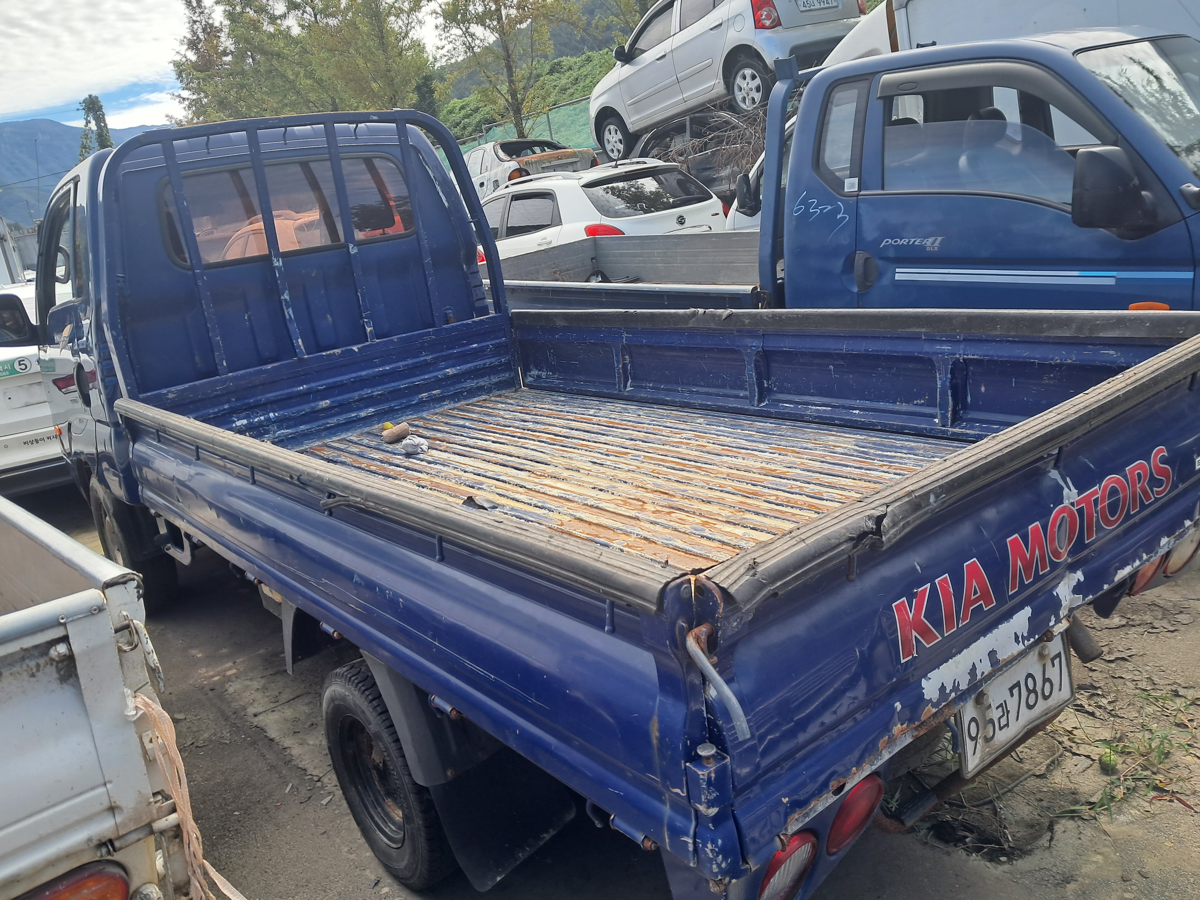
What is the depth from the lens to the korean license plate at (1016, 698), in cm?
165.1
